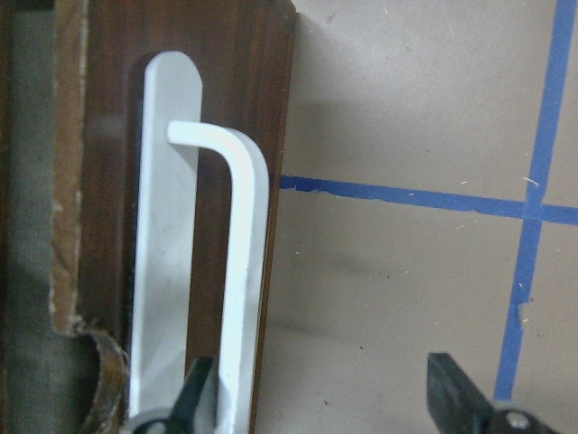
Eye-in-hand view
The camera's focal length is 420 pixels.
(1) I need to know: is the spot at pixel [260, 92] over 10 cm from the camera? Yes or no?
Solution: yes
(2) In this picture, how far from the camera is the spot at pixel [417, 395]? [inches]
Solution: 10.6 in
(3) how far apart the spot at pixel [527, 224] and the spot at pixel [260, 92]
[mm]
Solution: 169 mm
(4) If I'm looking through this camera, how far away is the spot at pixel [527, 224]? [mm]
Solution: 240 mm
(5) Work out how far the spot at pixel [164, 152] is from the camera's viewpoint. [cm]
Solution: 13.9 cm
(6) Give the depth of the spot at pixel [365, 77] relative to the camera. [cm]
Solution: 26.6 cm
